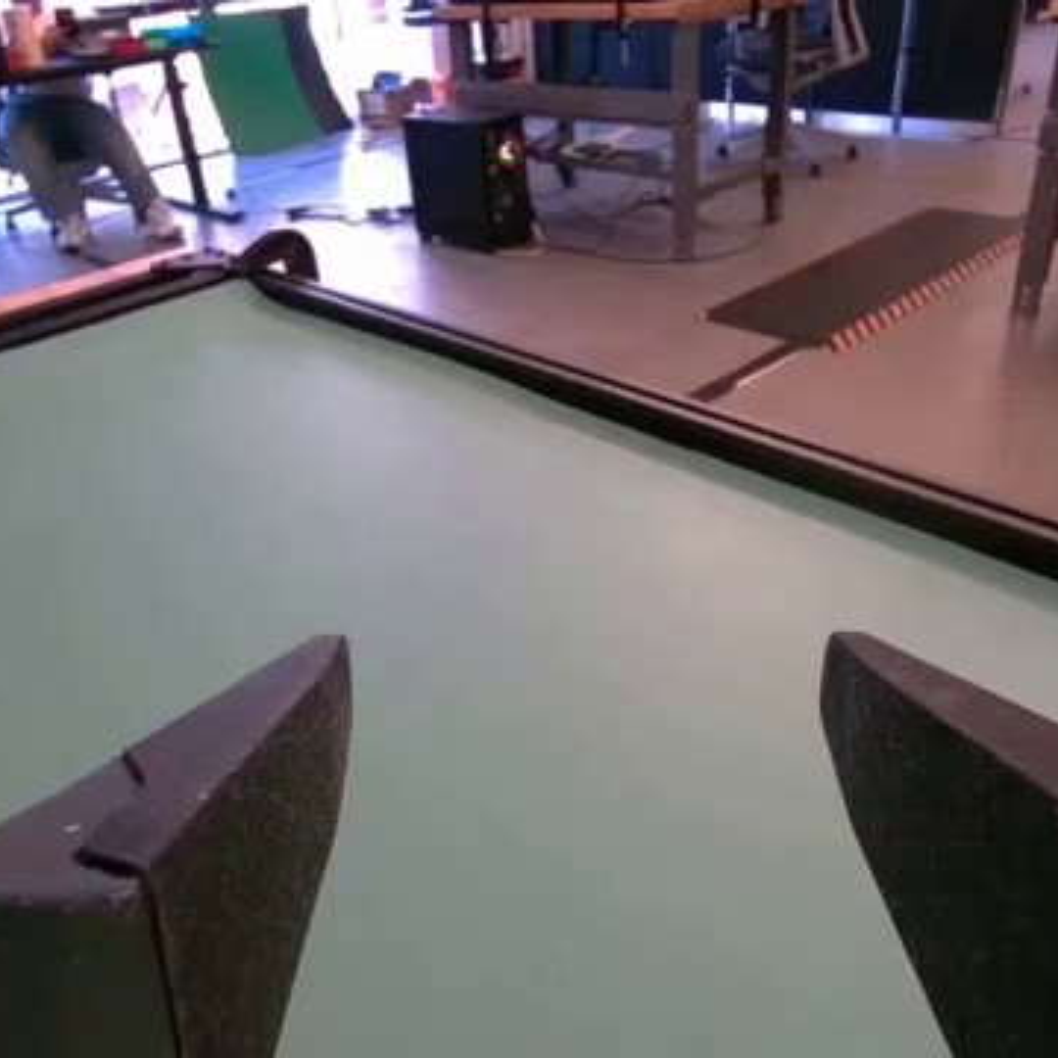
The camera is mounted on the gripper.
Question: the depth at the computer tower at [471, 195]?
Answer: 3.25 meters.

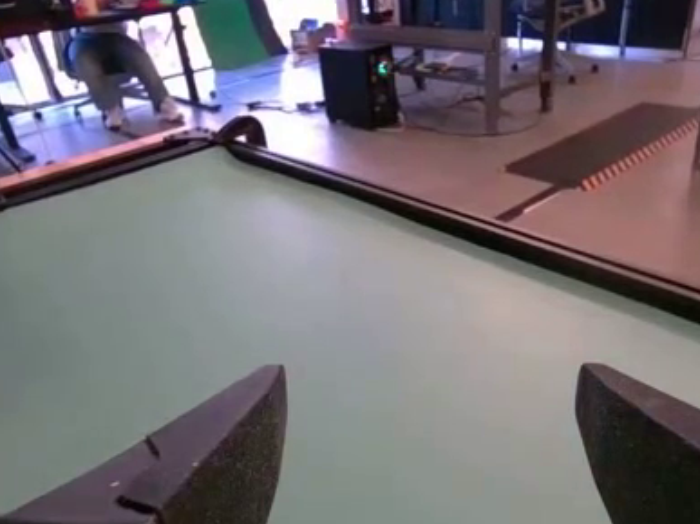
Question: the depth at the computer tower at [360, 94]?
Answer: 3.26 meters.

